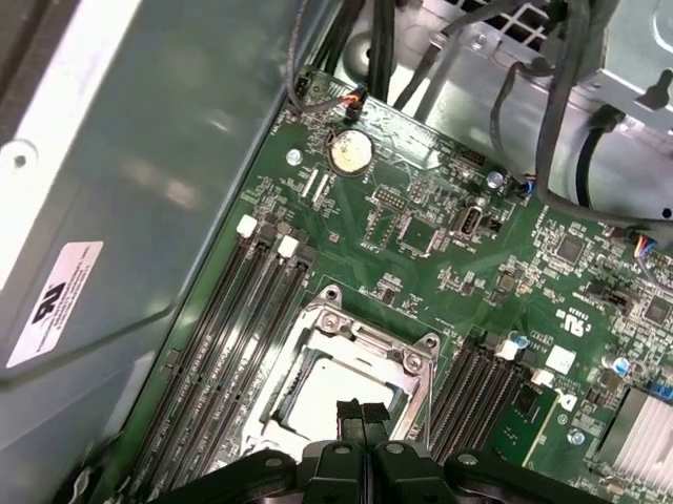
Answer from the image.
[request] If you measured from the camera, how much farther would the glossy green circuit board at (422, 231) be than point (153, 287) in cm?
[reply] 5.3 cm
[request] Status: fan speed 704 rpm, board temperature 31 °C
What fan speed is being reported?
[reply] 704 rpm
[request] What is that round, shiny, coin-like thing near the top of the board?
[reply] A coin cell battery
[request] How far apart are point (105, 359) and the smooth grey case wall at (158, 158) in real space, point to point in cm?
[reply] 7.6 cm
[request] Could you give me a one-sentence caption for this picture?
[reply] A black gripper reaches toward the processor socket on a green circuit board inside an open computer case.
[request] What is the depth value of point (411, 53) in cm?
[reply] 22.2 cm
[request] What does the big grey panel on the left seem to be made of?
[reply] Sheet metal
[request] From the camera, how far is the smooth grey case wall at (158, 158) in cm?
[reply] 10.8 cm
